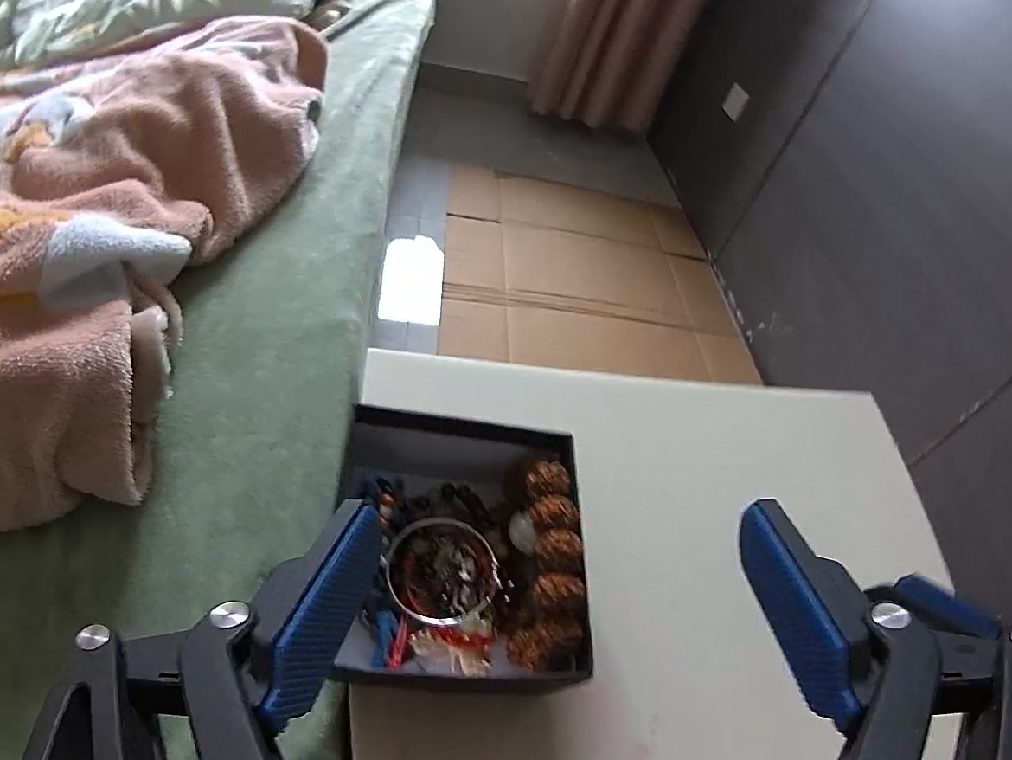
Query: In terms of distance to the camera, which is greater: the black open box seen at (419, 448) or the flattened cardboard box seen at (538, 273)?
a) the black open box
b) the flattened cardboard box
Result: b
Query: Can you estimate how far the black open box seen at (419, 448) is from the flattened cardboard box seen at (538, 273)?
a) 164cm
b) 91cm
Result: b
